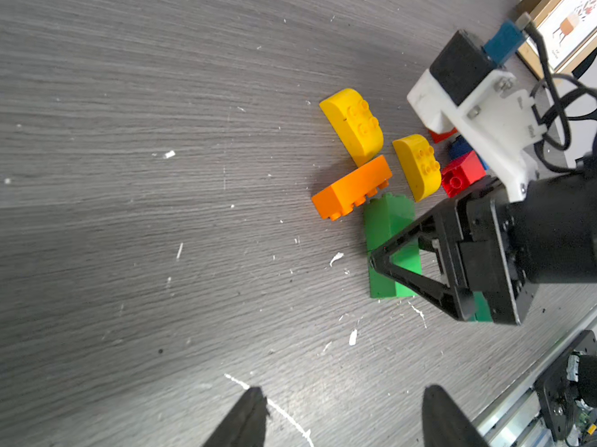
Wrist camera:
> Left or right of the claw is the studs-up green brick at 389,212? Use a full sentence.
The side of the gripper that the studs-up green brick at 389,212 is on is the right.
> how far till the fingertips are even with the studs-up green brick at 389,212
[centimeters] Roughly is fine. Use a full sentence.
Only counting the approach direction, the studs-up green brick at 389,212 is forward of the fingertip plane by 16 centimeters.
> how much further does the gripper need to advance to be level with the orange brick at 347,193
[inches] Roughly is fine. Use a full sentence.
For the fingertips to be even with the orange brick at 347,193, the arm must advance 6 inches.
